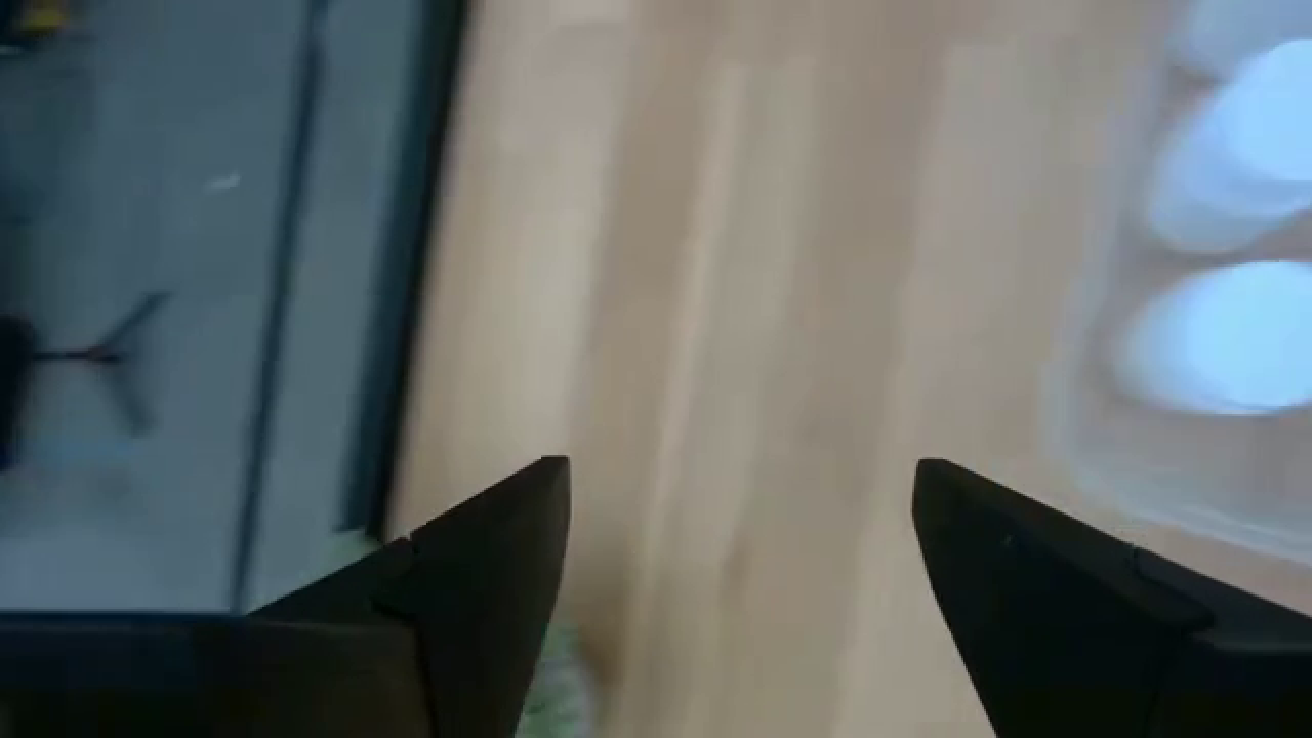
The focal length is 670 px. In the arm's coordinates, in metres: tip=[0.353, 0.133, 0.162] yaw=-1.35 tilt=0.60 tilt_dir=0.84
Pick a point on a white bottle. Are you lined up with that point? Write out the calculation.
White bottle: pixel (1233, 177)
Where the gripper would land if lowered straight down: (845, 473)
Error right in the picture ≈ 0.109 m
Error up in the picture ≈ 0.078 m
Picture right, in the arm's axes = (cos(yaw), sin(yaw)) = (cos(-1.35), sin(-1.35)) = (0.219, -0.976)
Picture up, in the arm's axes = (-sin(yaw), cos(yaw)) = (0.976, 0.219)
Move = error right × picture right + error up × picture up = 0.109 × (0.219, -0.976) + 0.078 × (0.976, 0.219) = (0.100, -0.089) m
Target = tip + move = (0.353, 0.133) + (0.100, -0.089) = (0.453, 0.044) m
Length of the move = √(0.100² + (-0.089)²) = 0.134 m
Lined up (within 0.02 m)? 0.134 ≥ 0.02, so no
